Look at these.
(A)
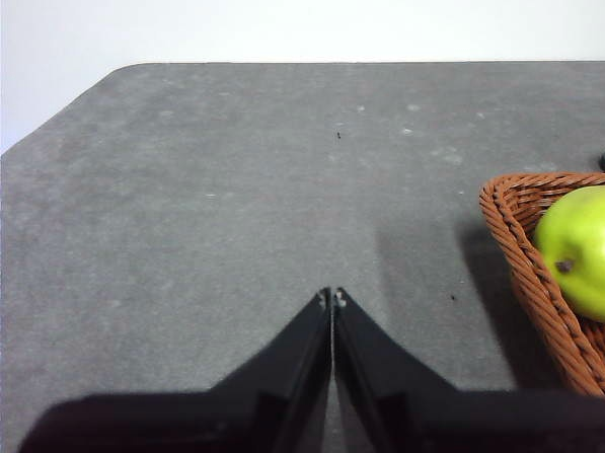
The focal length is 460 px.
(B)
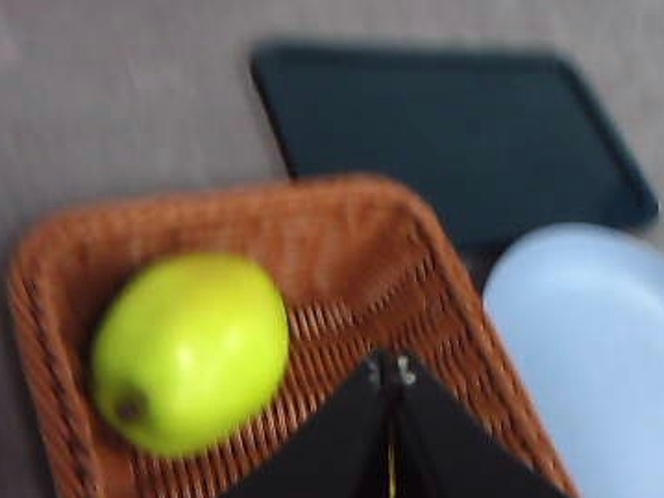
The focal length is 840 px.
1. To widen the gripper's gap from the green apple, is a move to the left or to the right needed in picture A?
Left
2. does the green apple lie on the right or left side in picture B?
Left
